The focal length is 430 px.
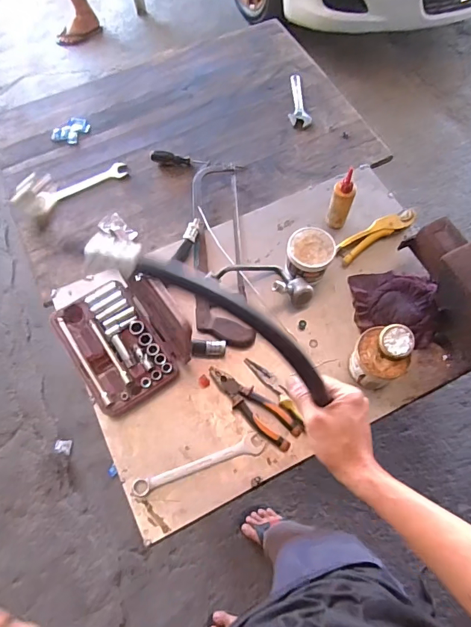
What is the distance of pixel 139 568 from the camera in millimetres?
1383

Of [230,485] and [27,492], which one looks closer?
[230,485]

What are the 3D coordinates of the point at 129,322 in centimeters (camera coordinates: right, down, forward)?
(-20.2, 1.8, 82.0)

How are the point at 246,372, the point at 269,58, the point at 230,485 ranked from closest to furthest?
1. the point at 230,485
2. the point at 246,372
3. the point at 269,58

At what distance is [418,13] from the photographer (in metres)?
1.995

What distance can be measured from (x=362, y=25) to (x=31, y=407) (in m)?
2.261

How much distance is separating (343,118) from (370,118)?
4.039 ft

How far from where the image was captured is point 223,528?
1.429 meters

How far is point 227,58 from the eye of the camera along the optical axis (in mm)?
1237

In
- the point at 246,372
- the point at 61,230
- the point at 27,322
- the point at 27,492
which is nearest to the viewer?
the point at 246,372

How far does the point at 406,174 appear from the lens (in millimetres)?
2058

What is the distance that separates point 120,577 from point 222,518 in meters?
0.363

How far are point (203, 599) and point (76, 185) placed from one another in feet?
4.212

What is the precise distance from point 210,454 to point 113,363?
240 millimetres

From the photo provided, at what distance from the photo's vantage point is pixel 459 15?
7.074 feet

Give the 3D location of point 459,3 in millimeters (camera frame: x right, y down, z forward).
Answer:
(1070, -1477, 2063)

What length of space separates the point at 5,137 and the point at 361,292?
99.0 centimetres

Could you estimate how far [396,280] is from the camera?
34.31 inches

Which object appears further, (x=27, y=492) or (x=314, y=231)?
(x=27, y=492)

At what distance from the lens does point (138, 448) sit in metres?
0.752

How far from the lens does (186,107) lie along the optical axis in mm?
1148

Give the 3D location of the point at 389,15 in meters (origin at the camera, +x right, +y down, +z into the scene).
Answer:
(0.711, -1.374, 1.991)

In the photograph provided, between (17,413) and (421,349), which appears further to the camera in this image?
(17,413)
